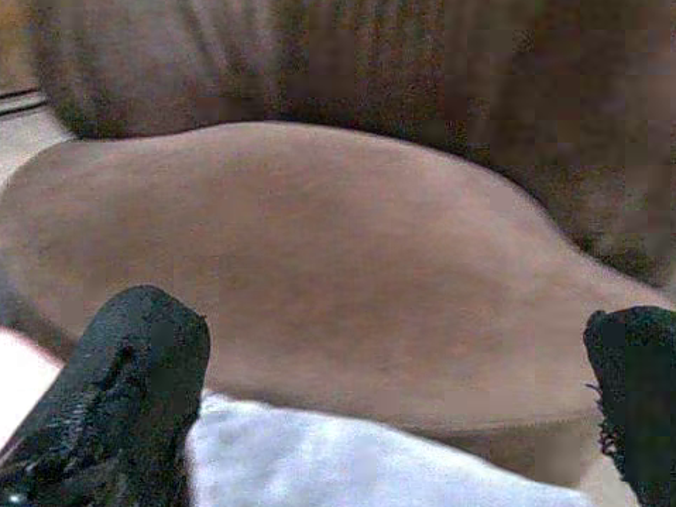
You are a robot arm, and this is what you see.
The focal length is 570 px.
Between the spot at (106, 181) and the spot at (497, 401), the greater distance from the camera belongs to the spot at (106, 181).
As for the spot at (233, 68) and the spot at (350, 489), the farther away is the spot at (233, 68).
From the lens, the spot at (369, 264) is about 0.504 metres away.
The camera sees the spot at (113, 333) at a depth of 0.076 metres.
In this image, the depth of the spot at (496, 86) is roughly 0.722 metres.
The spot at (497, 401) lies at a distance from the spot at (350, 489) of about 0.140 metres.
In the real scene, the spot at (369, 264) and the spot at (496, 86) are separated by 0.355 metres, point to point.
